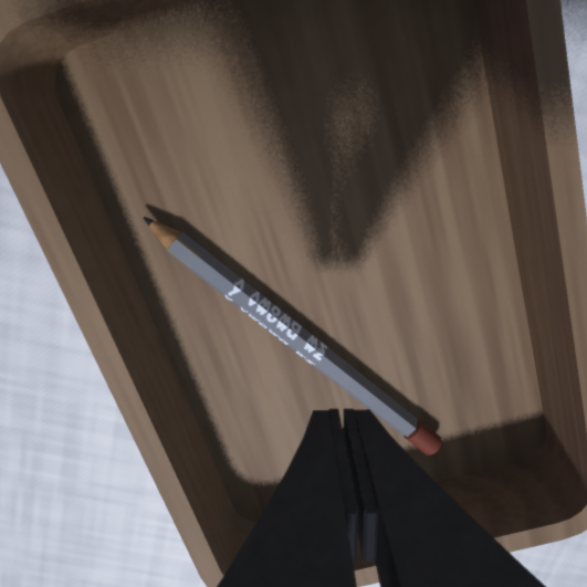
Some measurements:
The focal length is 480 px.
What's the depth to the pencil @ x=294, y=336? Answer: I'd say 13 cm.
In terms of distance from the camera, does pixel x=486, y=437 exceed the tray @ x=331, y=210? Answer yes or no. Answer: yes
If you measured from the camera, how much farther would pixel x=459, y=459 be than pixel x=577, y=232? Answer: About 5 cm further away.
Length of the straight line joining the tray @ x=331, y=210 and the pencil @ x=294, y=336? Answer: ~4 cm
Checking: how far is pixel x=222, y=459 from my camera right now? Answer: Roughly 15 cm.
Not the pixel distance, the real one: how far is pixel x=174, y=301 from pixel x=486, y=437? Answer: Roughly 10 cm in a straight line.
